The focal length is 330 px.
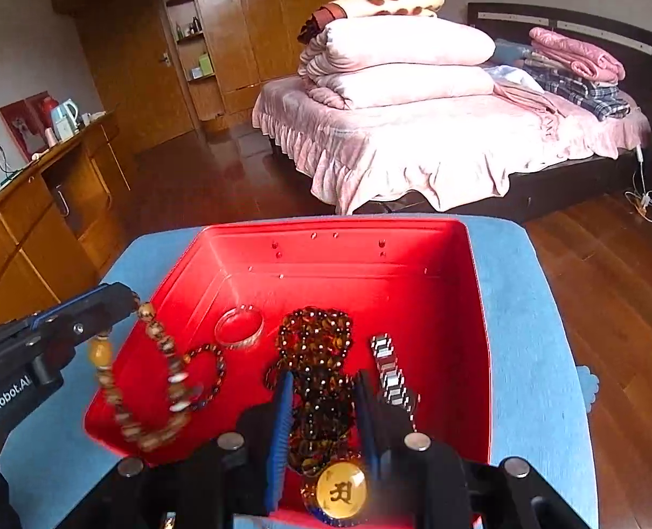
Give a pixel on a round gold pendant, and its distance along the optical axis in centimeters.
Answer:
[341, 491], 6.9 centimeters

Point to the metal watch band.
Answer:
[393,372]

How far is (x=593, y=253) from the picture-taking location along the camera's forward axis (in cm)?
97.8

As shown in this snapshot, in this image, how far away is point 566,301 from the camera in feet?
2.794

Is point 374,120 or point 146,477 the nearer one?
point 146,477

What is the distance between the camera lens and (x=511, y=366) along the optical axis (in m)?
0.218

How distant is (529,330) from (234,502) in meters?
0.266

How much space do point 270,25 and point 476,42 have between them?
245.7 centimetres

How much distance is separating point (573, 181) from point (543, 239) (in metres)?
0.348

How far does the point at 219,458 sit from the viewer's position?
6.3 centimetres

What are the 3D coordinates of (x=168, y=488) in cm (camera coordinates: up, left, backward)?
(-5.1, 3.7, -5.7)

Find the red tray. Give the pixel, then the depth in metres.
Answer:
[430,259], 0.290 metres

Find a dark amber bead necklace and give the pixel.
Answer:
[317,345]

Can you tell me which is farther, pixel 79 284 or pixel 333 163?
pixel 79 284

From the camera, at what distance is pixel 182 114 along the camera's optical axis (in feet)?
10.545

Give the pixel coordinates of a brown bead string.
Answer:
(155,372)

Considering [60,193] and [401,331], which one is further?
[60,193]

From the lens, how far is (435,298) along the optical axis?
284mm

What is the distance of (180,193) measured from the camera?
2.026 meters

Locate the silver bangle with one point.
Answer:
(240, 328)

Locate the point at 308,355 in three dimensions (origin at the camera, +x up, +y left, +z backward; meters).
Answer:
(-0.037, 0.007, -0.132)

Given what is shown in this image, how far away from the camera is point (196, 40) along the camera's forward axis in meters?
2.557

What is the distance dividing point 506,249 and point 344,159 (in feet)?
2.258
